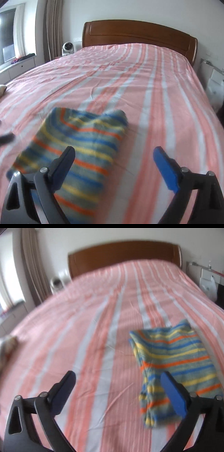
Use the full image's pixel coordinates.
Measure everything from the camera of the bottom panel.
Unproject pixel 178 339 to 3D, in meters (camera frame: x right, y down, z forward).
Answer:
(0.168, -0.003, 0.233)

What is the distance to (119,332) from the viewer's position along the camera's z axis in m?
0.323

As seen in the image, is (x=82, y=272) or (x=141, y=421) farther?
(x=82, y=272)

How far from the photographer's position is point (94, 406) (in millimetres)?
172

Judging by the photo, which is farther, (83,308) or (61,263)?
(61,263)

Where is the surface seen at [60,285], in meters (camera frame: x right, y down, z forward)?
(-0.983, -1.024, 1.648)

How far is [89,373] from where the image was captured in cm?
23.0

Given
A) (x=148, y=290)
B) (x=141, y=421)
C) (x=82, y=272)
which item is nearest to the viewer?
(x=141, y=421)

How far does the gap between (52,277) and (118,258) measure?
1.393 metres

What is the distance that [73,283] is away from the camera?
4.218 ft

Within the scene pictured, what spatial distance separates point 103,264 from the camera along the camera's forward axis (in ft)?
4.298

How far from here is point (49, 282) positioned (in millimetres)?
1695

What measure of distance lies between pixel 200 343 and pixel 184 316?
0.662 ft

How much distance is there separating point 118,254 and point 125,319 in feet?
4.745

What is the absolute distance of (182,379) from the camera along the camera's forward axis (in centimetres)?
16.1

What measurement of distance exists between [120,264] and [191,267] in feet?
3.824

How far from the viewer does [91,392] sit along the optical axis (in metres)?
0.195

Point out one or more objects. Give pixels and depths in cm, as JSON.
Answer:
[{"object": "folded knit garment", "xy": [173, 359], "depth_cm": 19.6}, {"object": "pink striped bed", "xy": [101, 314], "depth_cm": 42.9}]
